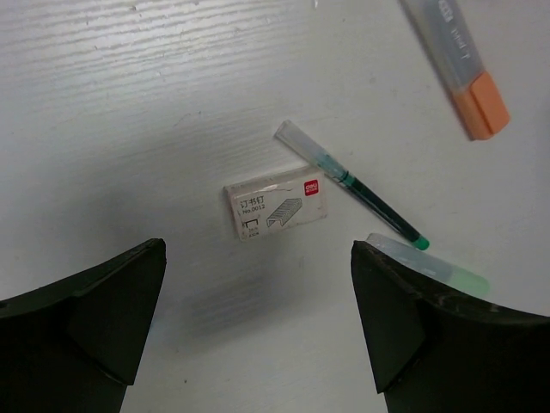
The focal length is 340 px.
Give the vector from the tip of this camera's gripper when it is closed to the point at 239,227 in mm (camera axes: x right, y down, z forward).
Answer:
(-11, -7, 37)

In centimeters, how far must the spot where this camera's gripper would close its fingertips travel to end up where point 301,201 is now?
5.4

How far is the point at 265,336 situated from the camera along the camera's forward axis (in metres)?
0.234

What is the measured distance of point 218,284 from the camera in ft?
0.691

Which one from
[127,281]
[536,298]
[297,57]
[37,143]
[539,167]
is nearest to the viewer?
[127,281]

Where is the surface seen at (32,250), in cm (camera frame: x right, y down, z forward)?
(-12.3, 2.1, 17.3)

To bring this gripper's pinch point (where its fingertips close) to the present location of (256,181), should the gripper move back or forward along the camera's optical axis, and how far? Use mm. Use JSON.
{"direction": "forward", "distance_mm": 42}

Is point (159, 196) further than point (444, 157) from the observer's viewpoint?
No

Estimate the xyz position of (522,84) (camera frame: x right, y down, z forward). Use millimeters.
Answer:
(177, -87, 233)

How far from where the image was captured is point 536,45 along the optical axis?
0.226m

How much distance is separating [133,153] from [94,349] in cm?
10.8

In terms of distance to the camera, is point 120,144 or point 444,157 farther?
point 444,157

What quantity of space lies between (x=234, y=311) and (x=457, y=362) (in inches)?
6.75

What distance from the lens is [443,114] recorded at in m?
0.222

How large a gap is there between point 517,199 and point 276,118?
0.213 meters

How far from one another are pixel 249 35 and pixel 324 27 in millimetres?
42

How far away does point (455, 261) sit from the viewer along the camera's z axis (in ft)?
0.874

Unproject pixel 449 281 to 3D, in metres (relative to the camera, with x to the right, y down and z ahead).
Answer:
(0.137, 0.054, 0.252)

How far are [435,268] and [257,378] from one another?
152 mm

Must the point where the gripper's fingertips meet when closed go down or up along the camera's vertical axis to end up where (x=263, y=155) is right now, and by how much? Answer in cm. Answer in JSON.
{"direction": "up", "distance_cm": 4.8}

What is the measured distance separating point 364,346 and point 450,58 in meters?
0.211

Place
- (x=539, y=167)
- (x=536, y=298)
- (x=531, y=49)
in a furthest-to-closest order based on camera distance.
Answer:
1. (x=536, y=298)
2. (x=539, y=167)
3. (x=531, y=49)

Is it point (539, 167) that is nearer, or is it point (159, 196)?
point (159, 196)

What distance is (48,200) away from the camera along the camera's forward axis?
6.63 inches

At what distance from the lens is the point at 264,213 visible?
18.8cm

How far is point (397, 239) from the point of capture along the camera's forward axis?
0.242 m

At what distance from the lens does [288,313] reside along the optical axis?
234 mm
